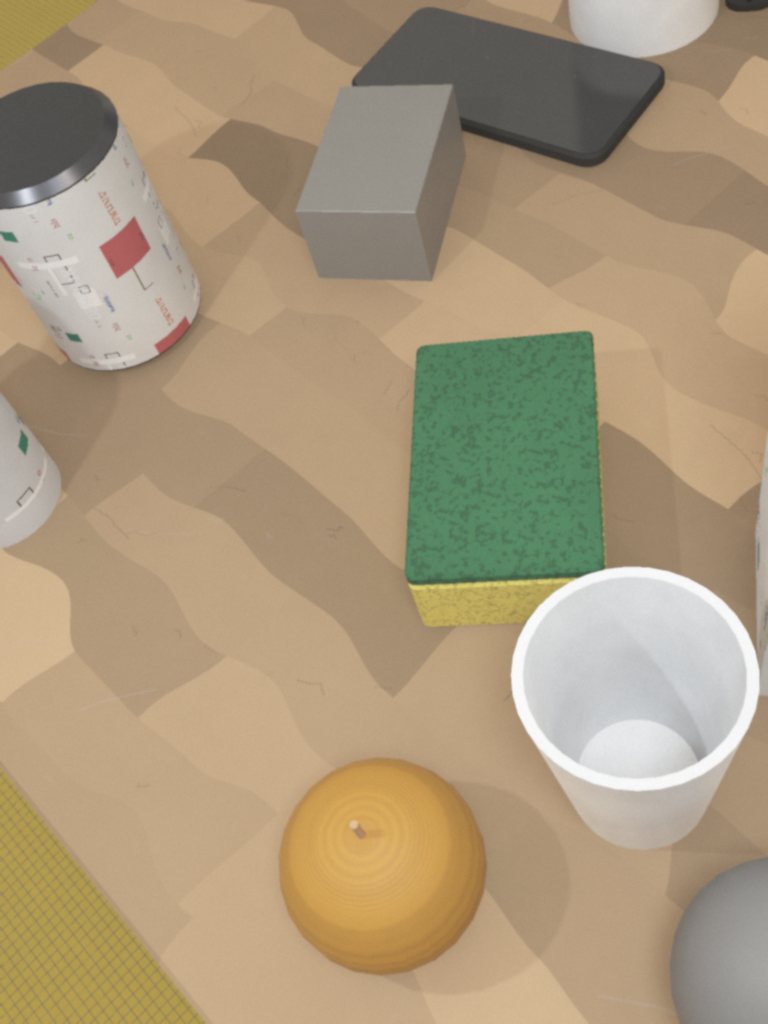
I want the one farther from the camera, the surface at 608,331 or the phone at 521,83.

the phone at 521,83

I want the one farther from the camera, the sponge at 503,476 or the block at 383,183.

the block

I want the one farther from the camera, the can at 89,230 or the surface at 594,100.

the surface at 594,100

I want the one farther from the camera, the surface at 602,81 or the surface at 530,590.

the surface at 602,81

